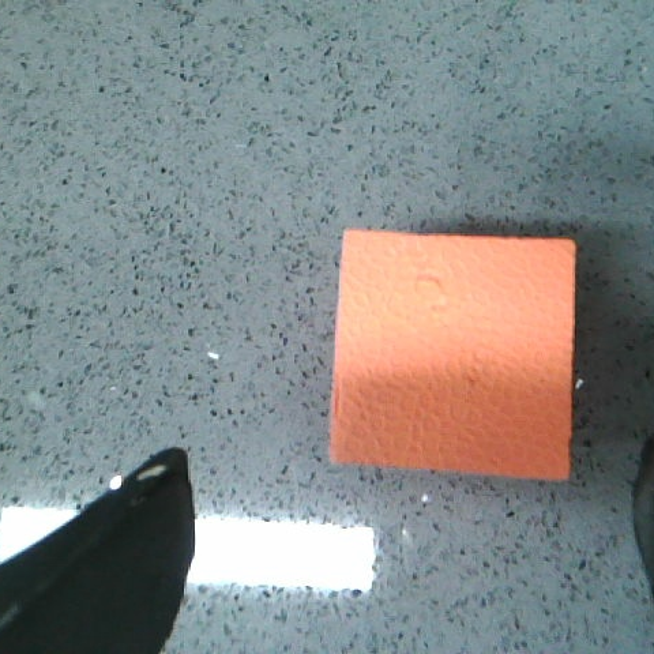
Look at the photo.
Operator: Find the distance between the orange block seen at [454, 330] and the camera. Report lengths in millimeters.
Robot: 171 millimeters
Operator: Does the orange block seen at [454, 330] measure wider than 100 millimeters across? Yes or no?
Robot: no
